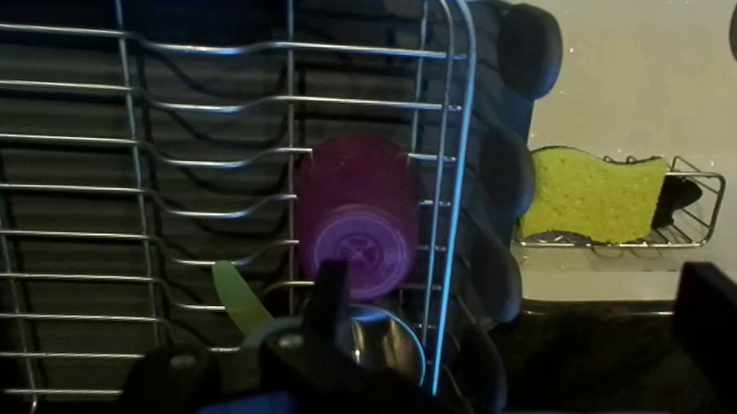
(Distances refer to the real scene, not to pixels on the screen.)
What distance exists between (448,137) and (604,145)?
1.193 feet

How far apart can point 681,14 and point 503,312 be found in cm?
46.6

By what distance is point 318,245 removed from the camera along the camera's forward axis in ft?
0.957

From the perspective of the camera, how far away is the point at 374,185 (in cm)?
31.0

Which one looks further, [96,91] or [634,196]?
[634,196]

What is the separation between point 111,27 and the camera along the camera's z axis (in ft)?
1.131

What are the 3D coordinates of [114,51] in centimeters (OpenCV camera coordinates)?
(-14.4, -8.9, 35.4)

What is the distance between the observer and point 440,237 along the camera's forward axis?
1.150ft

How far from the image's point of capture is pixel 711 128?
651mm

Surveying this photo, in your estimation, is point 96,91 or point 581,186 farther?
point 581,186

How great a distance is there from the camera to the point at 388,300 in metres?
0.361

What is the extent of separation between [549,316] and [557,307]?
11 mm

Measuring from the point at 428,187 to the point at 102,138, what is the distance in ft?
0.647

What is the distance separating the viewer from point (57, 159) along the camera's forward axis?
378 millimetres

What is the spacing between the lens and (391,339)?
0.365 meters

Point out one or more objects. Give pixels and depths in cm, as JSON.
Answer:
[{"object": "upturned purple cup", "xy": [358, 232], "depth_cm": 29.1}, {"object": "white sink", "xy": [623, 43], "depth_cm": 61.4}, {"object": "dish rack", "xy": [140, 188], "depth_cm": 38.0}, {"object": "yellow sponge", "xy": [595, 195], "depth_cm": 49.2}]

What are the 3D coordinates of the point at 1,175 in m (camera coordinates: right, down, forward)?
(-0.223, -0.019, 0.379)
